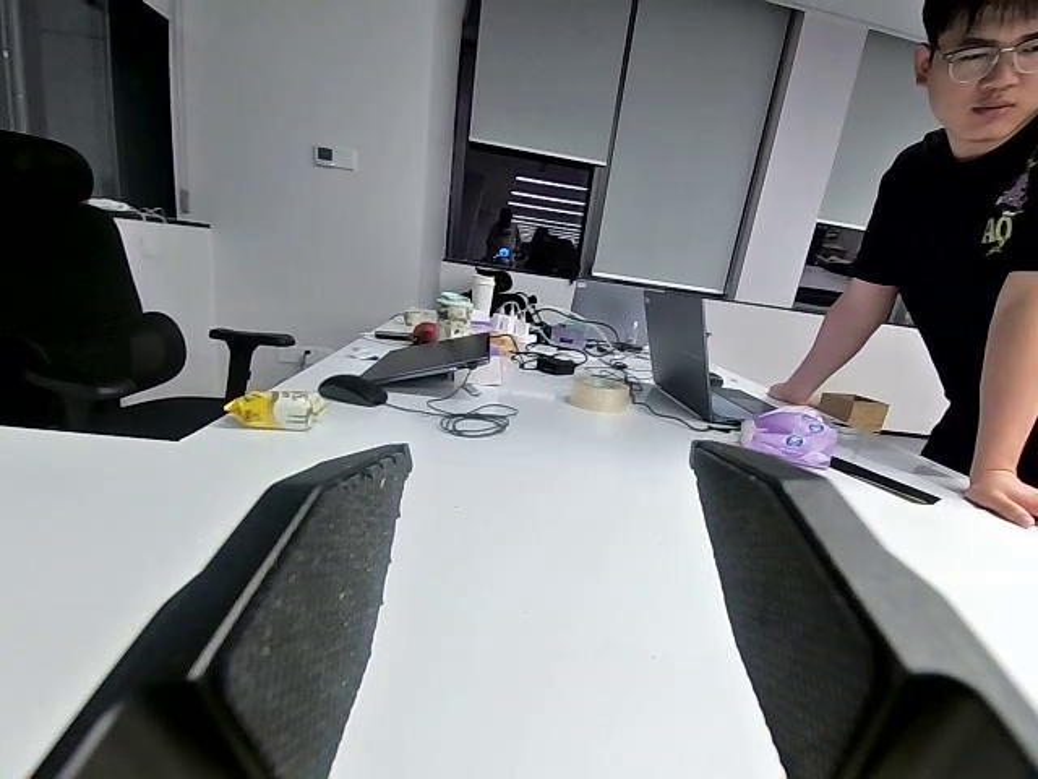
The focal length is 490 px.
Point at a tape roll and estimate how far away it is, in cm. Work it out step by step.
Position in the image: (604, 396)
Endpoints: (571, 390), (630, 400)
Apparent span = sqrt((630 - 571)^2 + (400 - 390)^2) = 60 px
True span ≈ 11.4 cm
Depth = focal length * true span / apparent span = 490 * 11.4 / 60 = 93.1 cm
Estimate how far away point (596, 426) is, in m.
0.822
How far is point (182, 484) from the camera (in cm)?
44.9
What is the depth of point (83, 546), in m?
0.350
